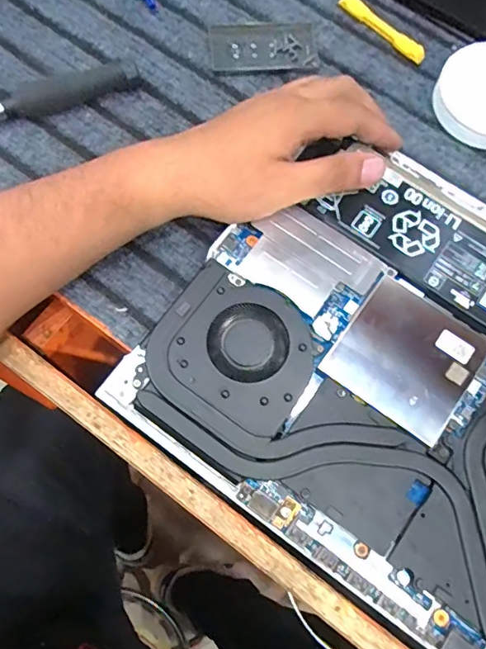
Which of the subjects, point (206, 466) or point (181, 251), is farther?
point (181, 251)

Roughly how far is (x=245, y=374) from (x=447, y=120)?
0.252 m

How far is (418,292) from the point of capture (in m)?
0.313

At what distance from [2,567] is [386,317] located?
0.422 meters

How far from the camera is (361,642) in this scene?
261mm

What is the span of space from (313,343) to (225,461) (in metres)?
0.088

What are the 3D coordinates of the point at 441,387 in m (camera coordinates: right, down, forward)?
(0.116, 0.038, 0.289)

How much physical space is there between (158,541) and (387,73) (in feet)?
2.905

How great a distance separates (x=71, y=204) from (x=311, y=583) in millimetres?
255

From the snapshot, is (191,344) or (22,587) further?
(22,587)

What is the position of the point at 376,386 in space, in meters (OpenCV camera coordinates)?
(0.078, 0.037, 0.287)

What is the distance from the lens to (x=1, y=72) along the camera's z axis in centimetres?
37.1

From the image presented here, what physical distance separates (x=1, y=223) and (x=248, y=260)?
145 millimetres

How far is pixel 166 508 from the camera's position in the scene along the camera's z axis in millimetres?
948

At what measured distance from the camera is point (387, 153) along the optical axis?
35.3 centimetres

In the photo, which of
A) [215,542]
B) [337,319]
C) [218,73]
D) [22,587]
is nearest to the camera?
[337,319]

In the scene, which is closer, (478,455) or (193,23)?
(478,455)

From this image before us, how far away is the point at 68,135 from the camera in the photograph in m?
0.359

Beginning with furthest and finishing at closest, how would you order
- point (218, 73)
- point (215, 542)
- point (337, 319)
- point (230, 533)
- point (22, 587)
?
1. point (215, 542)
2. point (22, 587)
3. point (218, 73)
4. point (337, 319)
5. point (230, 533)

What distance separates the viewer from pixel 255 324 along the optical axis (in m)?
0.292

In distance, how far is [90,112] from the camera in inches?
14.32

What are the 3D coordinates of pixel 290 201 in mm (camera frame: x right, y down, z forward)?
(28, -72, 303)

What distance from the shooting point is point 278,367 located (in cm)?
28.5
